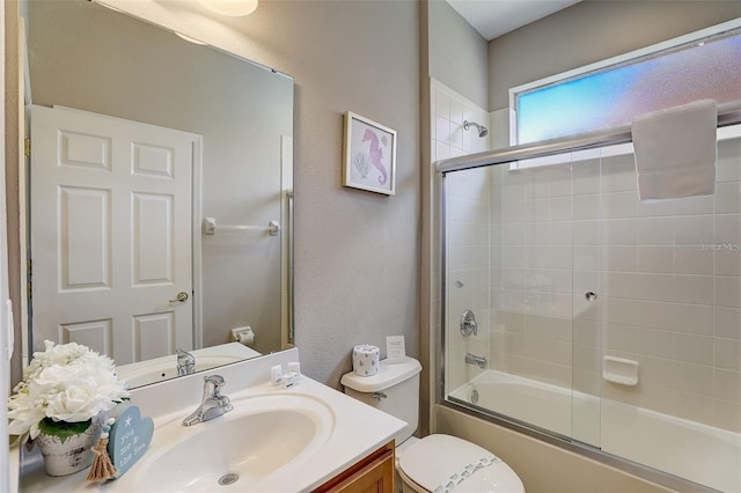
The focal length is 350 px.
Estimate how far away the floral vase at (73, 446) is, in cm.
69.3
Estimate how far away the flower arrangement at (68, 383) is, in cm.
66.7
